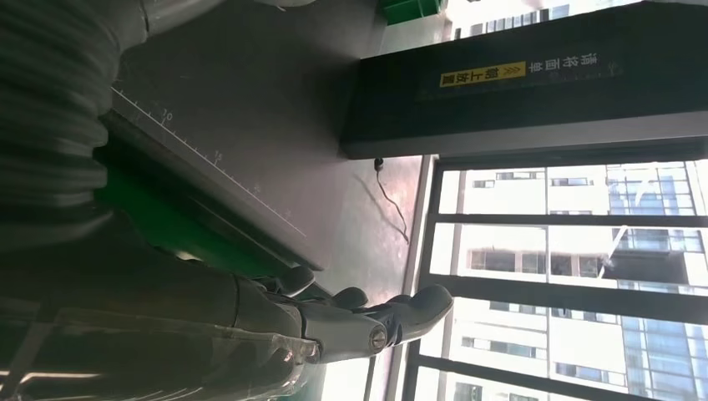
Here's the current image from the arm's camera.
point (269, 264) depth from viewpoint:
41.9 cm
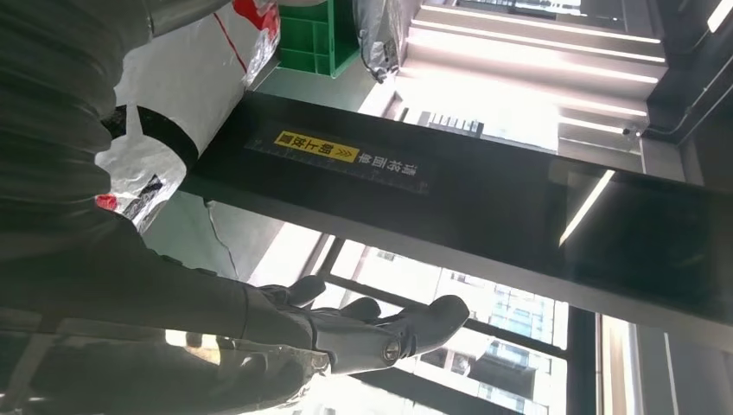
point (132, 93) depth from viewpoint:
30.4 cm
